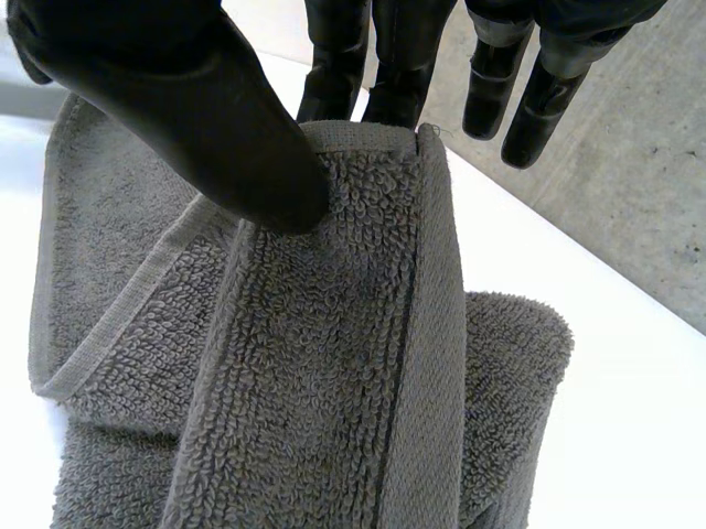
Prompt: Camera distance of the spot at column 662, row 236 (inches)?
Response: Roughly 21.9 inches from the viewpoint.

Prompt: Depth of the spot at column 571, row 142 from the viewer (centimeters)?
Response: Looks like 63.5 centimeters.

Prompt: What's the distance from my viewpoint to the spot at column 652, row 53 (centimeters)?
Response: The camera is 55.2 centimeters from the spot at column 652, row 53.

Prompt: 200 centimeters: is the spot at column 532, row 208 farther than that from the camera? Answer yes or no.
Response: no

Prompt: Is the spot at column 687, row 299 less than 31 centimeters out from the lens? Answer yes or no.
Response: no

